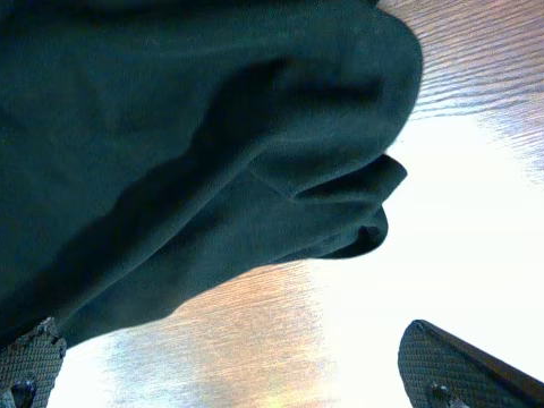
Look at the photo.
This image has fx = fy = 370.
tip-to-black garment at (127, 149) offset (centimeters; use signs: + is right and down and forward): [-7.0, -0.1, 17.0]
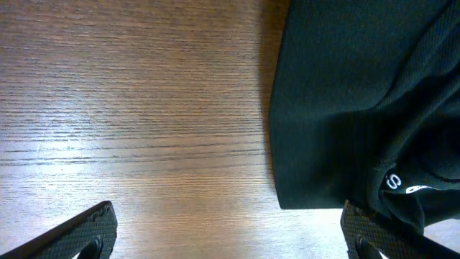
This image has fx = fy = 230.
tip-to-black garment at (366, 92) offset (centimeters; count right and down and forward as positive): [7.4, -3.6, 5.0]
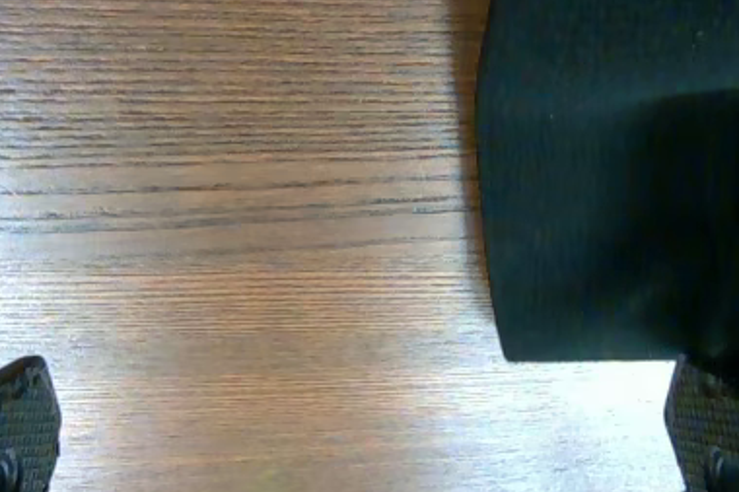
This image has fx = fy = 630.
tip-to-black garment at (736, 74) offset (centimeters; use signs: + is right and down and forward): [8.1, -3.0, 6.1]
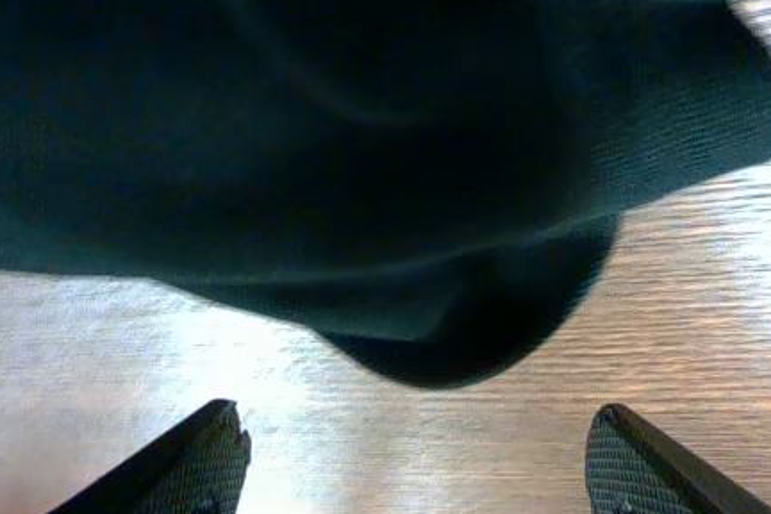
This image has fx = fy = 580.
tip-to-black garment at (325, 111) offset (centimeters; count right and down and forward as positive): [-1.5, -4.7, 2.6]
